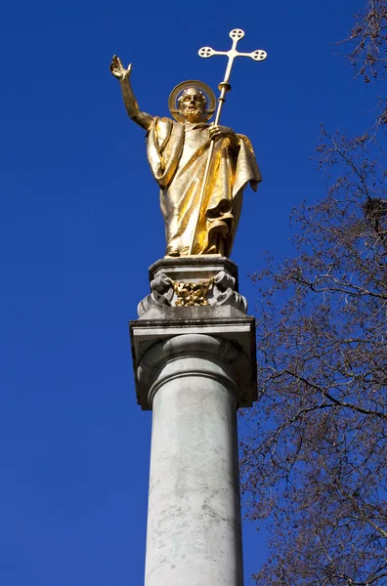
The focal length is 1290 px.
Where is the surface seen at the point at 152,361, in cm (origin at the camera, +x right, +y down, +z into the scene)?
(-34, 57, 1070)

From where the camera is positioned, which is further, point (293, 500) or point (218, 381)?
point (293, 500)

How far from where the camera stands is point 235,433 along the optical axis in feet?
33.7

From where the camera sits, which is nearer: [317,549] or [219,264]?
[219,264]

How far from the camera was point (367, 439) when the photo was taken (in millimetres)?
15070

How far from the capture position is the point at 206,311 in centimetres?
1084

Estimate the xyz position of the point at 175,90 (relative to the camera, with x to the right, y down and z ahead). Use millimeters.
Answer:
(-193, -2166, 13750)

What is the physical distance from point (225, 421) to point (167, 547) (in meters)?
1.27

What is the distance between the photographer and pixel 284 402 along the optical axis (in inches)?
645

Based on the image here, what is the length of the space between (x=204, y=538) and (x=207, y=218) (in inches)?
144

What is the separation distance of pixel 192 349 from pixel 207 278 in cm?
89

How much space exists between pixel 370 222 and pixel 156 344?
709 centimetres

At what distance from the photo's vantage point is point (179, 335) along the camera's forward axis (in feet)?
35.0

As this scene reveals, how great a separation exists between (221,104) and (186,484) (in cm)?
469

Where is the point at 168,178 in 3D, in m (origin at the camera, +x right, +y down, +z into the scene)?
(-0.24, -1.11, 12.48)

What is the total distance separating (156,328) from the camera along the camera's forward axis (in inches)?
422

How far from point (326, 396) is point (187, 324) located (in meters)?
5.34

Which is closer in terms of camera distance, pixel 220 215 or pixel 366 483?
pixel 220 215

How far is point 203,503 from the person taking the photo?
9492 millimetres

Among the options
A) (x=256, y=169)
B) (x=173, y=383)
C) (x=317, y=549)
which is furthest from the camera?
(x=317, y=549)

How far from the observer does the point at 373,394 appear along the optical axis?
15.3 m

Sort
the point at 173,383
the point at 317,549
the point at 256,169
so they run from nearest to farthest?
the point at 173,383 → the point at 256,169 → the point at 317,549

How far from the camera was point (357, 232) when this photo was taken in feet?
55.8
